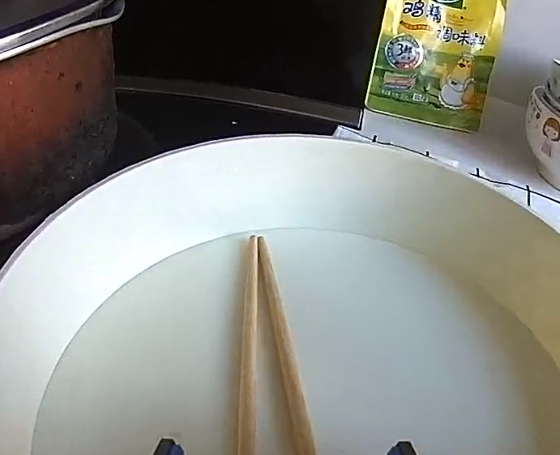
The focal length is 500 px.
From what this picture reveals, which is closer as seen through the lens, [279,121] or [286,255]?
[286,255]

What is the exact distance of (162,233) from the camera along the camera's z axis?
25.2cm

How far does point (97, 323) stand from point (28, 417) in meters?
0.06

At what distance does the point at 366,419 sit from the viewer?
0.20m

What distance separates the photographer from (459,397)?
0.701ft

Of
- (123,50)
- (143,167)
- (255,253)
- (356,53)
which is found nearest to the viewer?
(143,167)

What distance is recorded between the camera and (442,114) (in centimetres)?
48.9

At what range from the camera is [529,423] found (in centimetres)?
20.6

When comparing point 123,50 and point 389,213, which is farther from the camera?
point 123,50

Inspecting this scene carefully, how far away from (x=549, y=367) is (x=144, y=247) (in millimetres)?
225

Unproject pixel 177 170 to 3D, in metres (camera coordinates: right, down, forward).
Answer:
(-0.050, -0.029, 0.241)

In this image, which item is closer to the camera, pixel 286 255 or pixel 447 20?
pixel 286 255

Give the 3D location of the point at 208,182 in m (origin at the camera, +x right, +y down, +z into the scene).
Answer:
(-0.036, -0.024, 0.254)

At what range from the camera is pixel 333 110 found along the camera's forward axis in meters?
0.47

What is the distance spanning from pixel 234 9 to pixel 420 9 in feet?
0.59

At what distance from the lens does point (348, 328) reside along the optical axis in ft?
0.78

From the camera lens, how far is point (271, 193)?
0.27 meters

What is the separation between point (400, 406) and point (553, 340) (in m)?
0.10

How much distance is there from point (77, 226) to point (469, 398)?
0.20 m

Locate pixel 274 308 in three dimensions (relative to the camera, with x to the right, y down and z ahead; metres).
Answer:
(-0.003, 0.039, 0.236)

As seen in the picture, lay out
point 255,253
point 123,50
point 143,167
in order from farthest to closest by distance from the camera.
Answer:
point 123,50, point 255,253, point 143,167

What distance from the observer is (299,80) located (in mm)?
467

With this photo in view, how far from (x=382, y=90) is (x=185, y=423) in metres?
0.40
